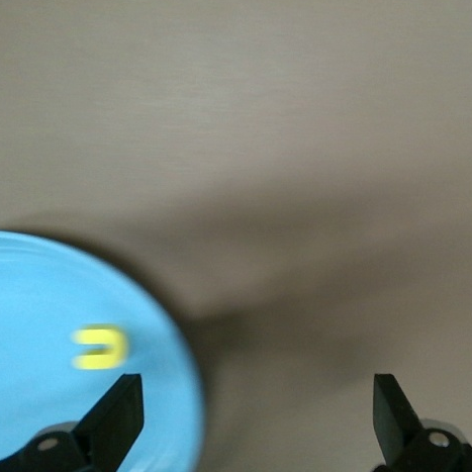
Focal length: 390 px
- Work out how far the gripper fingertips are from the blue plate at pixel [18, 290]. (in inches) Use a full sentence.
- The distance from the fingertips to the blue plate at pixel [18, 290] is 5.4 inches.
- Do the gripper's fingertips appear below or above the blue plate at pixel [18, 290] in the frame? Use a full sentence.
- The gripper's fingertips appear below the blue plate at pixel [18, 290] in the frame.
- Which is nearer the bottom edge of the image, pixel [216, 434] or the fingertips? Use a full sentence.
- Pixel [216, 434] is nearer the bottom of the image than the fingertips.
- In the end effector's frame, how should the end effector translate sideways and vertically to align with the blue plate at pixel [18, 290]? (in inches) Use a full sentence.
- Move the gripper 5.1 inches to the left and 1.1 inches up.
